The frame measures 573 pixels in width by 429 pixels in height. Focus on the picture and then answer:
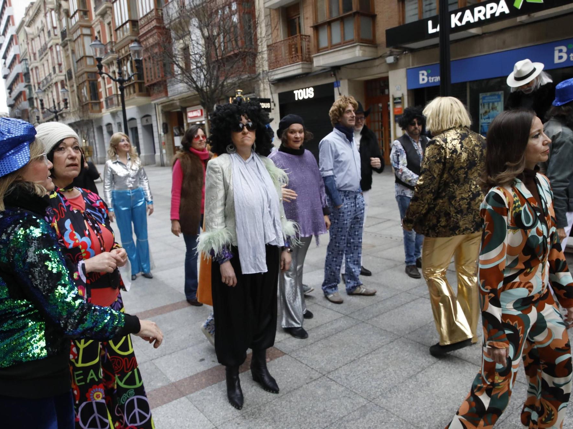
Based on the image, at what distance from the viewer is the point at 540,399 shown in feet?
7.22

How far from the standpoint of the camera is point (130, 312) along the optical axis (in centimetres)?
502

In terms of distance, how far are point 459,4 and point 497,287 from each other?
44.8ft

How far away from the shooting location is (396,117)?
16.3 meters

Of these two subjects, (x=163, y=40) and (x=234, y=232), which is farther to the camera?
(x=163, y=40)

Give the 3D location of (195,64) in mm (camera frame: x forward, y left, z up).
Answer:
(14608, 2879, 4729)

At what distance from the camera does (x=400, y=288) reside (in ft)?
16.9

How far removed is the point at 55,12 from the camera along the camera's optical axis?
46984mm

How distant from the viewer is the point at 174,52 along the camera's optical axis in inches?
654

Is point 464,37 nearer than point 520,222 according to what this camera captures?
No

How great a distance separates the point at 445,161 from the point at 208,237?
1.73 m

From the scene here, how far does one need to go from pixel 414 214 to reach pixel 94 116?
140ft

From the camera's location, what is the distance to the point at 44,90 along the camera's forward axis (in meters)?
58.6

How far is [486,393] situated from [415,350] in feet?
5.21

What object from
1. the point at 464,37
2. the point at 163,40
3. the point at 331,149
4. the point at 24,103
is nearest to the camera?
the point at 331,149

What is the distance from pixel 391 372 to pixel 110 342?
6.52 feet

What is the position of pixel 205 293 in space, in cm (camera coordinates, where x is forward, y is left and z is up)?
(355, 62, -61)

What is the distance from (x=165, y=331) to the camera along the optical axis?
4412 millimetres

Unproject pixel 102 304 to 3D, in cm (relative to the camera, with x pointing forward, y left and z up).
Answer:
(235, 93, -46)

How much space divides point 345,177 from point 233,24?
1136 centimetres

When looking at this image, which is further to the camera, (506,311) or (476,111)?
(476,111)

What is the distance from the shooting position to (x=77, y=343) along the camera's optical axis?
7.37ft

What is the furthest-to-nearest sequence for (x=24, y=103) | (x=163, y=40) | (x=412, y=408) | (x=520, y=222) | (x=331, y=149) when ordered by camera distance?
(x=24, y=103)
(x=163, y=40)
(x=331, y=149)
(x=412, y=408)
(x=520, y=222)
